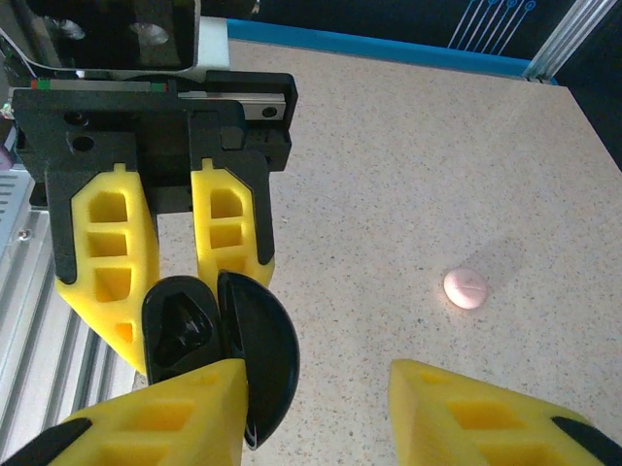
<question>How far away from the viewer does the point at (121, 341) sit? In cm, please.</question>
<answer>11.6</answer>
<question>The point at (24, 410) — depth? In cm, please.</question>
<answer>29.9</answer>
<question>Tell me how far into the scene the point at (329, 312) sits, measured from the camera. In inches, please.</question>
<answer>15.5</answer>
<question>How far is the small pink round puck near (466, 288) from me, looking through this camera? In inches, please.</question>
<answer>16.4</answer>
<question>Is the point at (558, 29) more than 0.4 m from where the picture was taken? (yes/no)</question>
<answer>Yes</answer>
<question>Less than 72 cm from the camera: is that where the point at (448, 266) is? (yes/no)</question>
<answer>Yes</answer>
